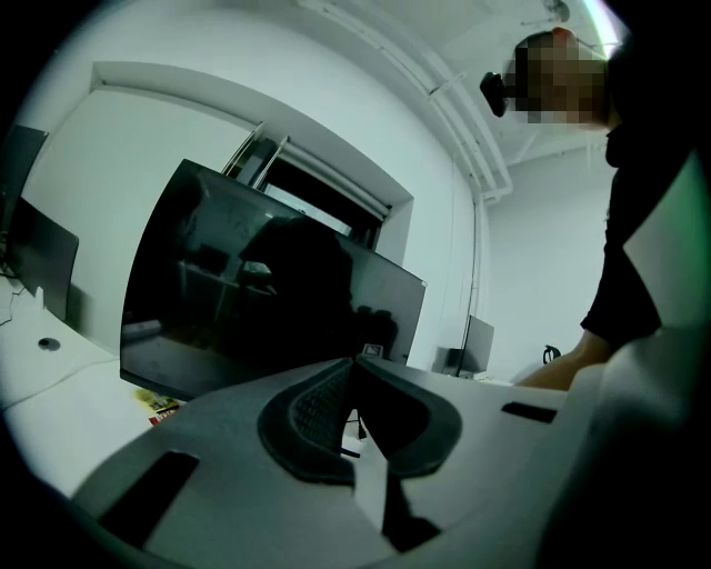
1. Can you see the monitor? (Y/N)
Y
